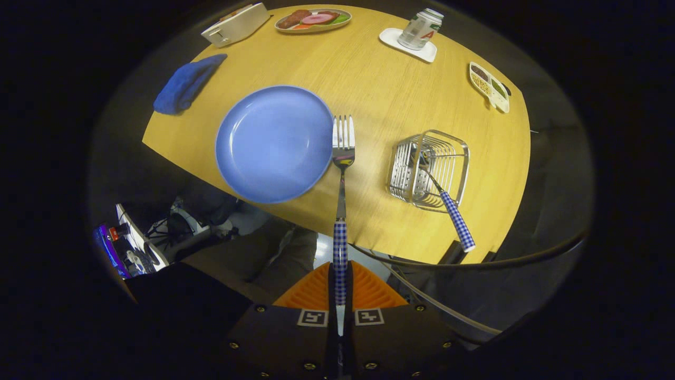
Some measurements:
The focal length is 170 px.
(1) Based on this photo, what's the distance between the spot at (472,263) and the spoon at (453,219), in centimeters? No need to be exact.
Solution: Approximately 31 cm.
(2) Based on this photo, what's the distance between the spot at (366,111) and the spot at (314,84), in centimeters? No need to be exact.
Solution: Approximately 11 cm.
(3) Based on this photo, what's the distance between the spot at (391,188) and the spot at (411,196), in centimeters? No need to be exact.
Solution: Approximately 7 cm.
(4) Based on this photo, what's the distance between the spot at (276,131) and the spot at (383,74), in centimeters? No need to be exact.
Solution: Approximately 23 cm.
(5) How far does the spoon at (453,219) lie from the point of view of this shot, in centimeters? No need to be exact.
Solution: Approximately 17 cm.
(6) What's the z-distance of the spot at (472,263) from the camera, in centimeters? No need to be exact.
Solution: Approximately 33 cm.
